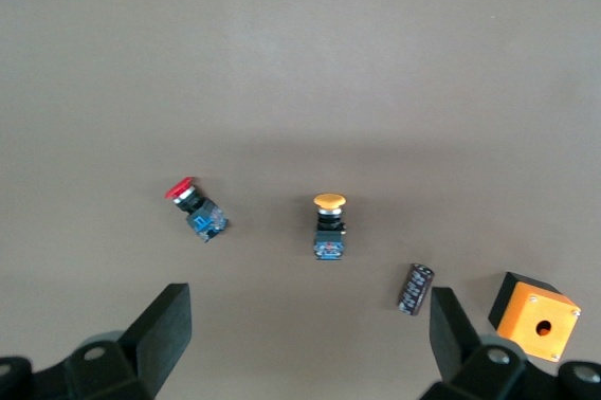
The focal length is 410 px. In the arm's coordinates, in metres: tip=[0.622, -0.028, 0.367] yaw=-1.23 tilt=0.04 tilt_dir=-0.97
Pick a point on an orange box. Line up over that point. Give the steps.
Orange box: at (538, 317)
Going straight down, the gripper lands at: (319, 164)
Gap right in the image: about 0.266 m
Gap up in the image: about -0.188 m
Image right, in the arm's axes = (cos(yaw), sin(yaw)) = (cos(-1.23), sin(-1.23)) = (0.334, -0.942)
Image up, in the arm's axes = (-sin(yaw), cos(yaw)) = (0.942, 0.334)
Move = gap right * image right + gap up * image up = 0.266 * (0.334, -0.942) + (-0.188) * (0.942, 0.334) = (-0.088, -0.313) m
New position = tip + move = (0.622, -0.028) + (-0.088, -0.313) = (0.534, -0.341) m
Length of the move = sqrt((-0.088)^2 + (-0.313)^2) = 0.325 m
Lined up already (within 0.02 m)? 0.325 >= 0.02, so no
